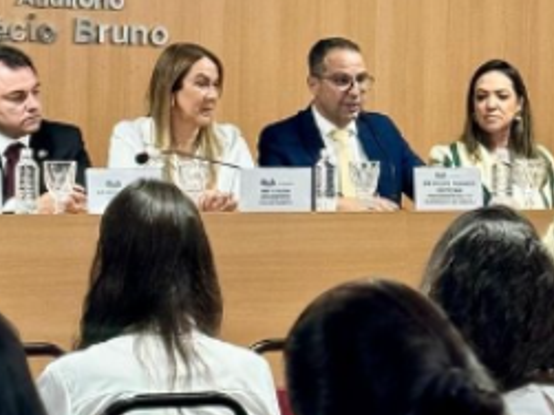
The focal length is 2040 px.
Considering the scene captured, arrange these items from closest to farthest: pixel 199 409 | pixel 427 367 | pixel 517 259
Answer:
pixel 427 367 < pixel 517 259 < pixel 199 409

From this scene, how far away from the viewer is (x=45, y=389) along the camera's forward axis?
3291 mm

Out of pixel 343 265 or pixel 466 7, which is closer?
pixel 343 265

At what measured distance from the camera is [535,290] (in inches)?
109

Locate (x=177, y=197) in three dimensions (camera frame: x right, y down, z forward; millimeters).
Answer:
(-172, -17, 3539)

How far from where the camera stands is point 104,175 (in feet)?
17.1

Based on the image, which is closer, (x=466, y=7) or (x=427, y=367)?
(x=427, y=367)

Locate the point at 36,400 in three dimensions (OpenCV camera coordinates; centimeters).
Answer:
(-20, 16, 166)

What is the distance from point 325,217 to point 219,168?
3.83 ft

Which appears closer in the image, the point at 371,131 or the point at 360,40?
the point at 371,131

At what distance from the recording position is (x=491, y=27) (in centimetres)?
824

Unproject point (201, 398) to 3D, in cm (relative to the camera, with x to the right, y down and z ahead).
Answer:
(-11, 28, 297)

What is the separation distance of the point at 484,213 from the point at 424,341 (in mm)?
1342

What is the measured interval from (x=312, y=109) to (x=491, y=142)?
0.60 meters

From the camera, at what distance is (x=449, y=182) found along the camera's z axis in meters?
5.57

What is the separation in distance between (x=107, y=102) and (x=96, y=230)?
2.77 m

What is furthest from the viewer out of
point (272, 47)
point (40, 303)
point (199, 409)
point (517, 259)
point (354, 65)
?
point (272, 47)

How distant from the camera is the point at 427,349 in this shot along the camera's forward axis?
70.9 inches

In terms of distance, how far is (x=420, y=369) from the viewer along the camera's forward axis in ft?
5.89

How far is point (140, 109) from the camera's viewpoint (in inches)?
308

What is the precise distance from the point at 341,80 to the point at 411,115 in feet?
5.31

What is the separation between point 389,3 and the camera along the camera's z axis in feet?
26.6

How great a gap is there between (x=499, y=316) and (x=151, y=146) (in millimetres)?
3903
